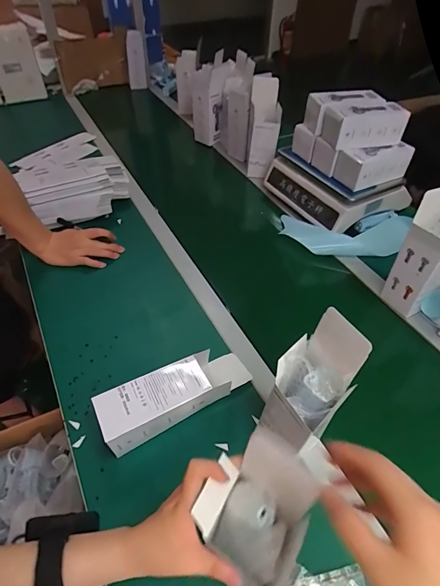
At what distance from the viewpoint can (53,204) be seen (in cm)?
84.2

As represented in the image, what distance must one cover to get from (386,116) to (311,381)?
0.646 m

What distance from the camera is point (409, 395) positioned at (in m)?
0.816

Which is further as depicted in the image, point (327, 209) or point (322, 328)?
point (327, 209)

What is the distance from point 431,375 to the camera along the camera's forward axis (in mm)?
762

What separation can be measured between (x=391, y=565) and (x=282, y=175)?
0.884 metres

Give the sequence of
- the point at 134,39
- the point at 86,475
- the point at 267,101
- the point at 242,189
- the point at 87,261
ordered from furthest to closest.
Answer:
the point at 134,39, the point at 242,189, the point at 267,101, the point at 87,261, the point at 86,475

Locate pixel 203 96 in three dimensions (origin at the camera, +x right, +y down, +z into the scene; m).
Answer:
(-0.051, -0.598, 1.096)

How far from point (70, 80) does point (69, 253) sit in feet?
3.274

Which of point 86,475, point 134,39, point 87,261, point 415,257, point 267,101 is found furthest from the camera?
point 134,39

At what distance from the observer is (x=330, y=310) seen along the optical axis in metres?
0.418

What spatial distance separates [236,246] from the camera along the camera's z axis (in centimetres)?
134.9

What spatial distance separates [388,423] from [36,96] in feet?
5.640

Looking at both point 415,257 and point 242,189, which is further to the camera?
point 242,189

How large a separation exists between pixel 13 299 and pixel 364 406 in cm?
116.8

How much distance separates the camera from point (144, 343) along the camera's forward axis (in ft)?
2.195

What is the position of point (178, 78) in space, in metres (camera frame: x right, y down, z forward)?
(-0.144, -0.753, 1.259)

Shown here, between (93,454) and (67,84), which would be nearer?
(93,454)

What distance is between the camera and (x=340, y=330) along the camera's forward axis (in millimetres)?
414

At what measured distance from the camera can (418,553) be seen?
20.0cm

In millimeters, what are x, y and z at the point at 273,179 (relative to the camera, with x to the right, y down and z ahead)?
(145, -308, 977)

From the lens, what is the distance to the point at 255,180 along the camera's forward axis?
1056 mm

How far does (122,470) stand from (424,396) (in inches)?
25.66
